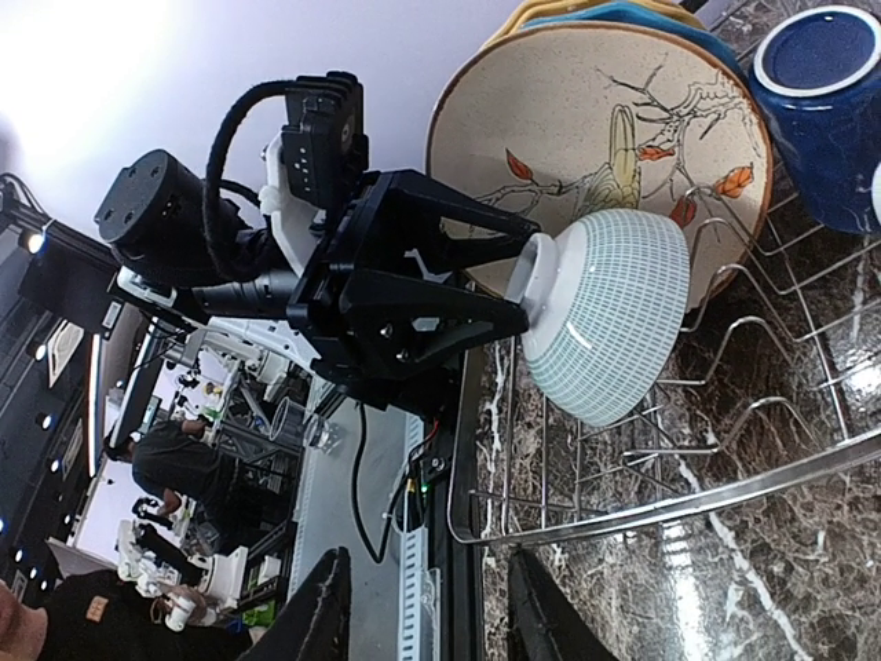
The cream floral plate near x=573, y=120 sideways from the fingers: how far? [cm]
7.6 cm right
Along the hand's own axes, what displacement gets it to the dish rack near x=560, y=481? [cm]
9.9 cm right, then 15.8 cm down, then 19.1 cm forward
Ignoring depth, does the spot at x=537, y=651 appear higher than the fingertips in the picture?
no
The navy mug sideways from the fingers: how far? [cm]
15.9 cm right
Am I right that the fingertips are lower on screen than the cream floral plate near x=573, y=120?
yes
